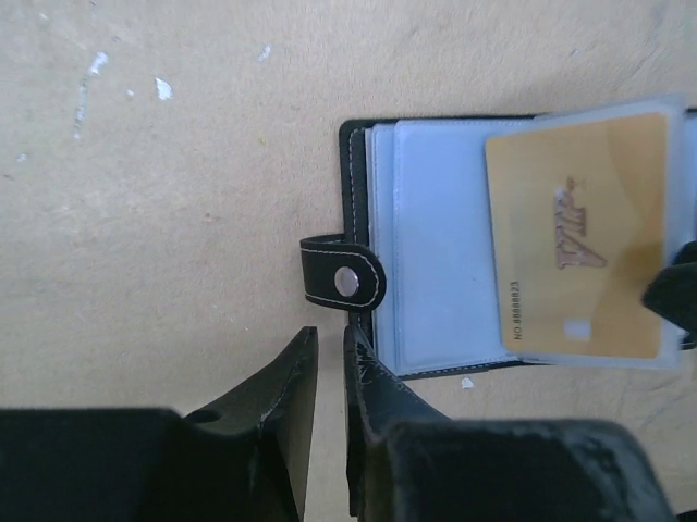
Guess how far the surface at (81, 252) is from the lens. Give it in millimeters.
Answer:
Around 152 mm
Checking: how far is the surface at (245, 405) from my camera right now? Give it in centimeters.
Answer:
Around 7.9 cm
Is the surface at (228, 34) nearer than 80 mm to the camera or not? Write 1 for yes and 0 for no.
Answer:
0
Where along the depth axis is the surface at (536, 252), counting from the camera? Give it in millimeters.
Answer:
Around 154 mm
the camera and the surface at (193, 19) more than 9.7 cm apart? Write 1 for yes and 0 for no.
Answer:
1
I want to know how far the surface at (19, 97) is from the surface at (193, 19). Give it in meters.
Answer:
Around 0.064 m
